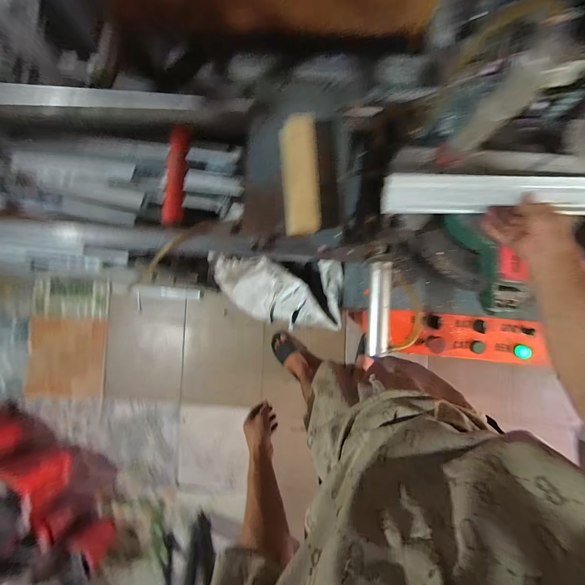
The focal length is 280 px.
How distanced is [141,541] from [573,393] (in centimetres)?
195.4

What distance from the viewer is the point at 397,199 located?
55.9 cm

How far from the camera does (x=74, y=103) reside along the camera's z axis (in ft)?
1.98

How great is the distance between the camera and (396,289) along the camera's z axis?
691 millimetres

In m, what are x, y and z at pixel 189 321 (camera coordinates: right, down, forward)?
(-0.587, 0.169, 1.589)

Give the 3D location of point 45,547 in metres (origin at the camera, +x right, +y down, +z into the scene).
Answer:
(-1.022, 1.054, 1.151)

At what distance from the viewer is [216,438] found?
1.55 metres

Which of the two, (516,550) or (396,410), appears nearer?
(516,550)

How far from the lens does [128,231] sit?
2.778ft

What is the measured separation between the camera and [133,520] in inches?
57.42

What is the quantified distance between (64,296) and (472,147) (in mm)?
2065

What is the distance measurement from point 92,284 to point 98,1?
1290 millimetres

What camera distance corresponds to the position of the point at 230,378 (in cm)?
155.5

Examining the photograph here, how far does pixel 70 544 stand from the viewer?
1358 millimetres

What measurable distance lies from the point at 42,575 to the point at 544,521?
1.85 metres

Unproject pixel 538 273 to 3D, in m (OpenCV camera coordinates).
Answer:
(0.386, -0.029, 0.439)

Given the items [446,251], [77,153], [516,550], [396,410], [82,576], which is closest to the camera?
[516,550]

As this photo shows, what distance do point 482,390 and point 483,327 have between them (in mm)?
1170

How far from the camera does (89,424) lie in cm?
162.6

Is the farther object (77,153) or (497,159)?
(77,153)

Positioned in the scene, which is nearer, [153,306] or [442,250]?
[442,250]

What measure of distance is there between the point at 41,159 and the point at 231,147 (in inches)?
20.25

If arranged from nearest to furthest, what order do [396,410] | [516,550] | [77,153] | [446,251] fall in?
[516,550]
[396,410]
[446,251]
[77,153]
